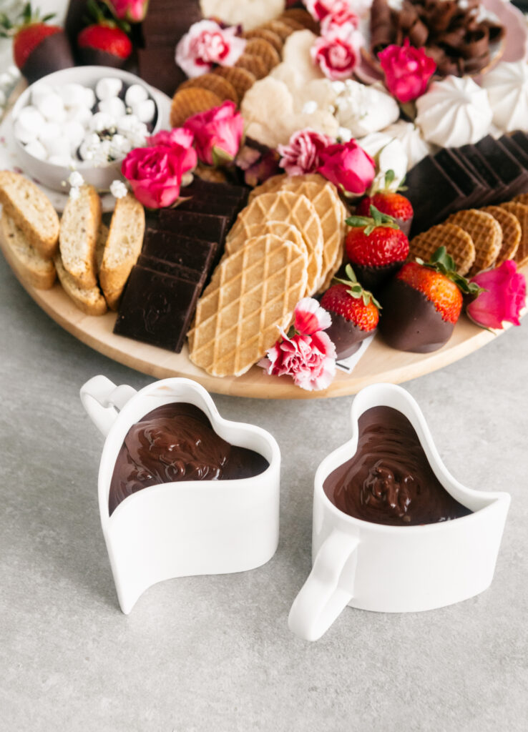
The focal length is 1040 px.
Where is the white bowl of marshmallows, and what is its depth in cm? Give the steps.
Location: (83, 124)
Edges: (17, 149), (154, 96)
Size in pixels = √((154 - 17)² + (149 - 96)²) = 147 px
True size ≈ 9.3 cm
Distance from the camera = focal length × true size / size in pixels = 1040 × 9.3 / 147 = 65.8 cm
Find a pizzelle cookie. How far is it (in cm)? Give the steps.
Location: (247, 304)
Edges: (206, 370), (289, 241)
Size in pixels = √((289 - 206)² + (370 - 241)²) = 153 px
True size ≈ 8.4 cm
Distance from the camera = focal length × true size / size in pixels = 1040 × 8.4 / 153 = 57.1 cm
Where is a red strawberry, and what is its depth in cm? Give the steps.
Location: (424, 304)
Edges: (398, 347), (451, 256)
Size in pixels = √((451 - 398)² + (347 - 256)²) = 105 px
True size ≈ 5.7 cm
Distance from the camera = focal length × true size / size in pixels = 1040 × 5.7 / 105 = 56.5 cm
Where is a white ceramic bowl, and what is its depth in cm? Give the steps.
Location: (83, 166)
Edges: (46, 184), (107, 67)
Size in pixels = √((107 - 46)² + (184 - 67)²) = 132 px
True size ≈ 8.2 cm
Distance from the camera = focal length × true size / size in pixels = 1040 × 8.2 / 132 = 64.6 cm
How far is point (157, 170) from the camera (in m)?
0.60
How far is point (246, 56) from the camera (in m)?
0.70
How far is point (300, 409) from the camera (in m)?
0.59
